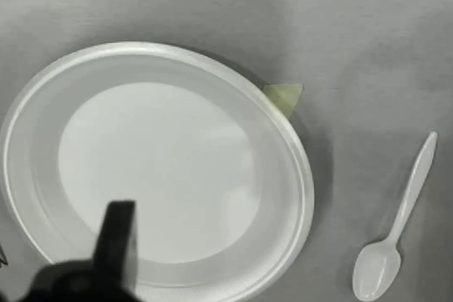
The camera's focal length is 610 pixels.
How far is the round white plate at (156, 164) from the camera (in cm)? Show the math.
True span: about 22.8 cm
Edges: (11, 107), (306, 236)
Span in the image = sqrt((306 - 11)^2 + (236 - 107)^2) = 322 px
Depth = focal length * true span / span in the image = 610 * 22.8 / 322 = 43.2 cm
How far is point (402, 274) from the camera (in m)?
0.458
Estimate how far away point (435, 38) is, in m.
0.373
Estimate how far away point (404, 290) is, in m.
0.463
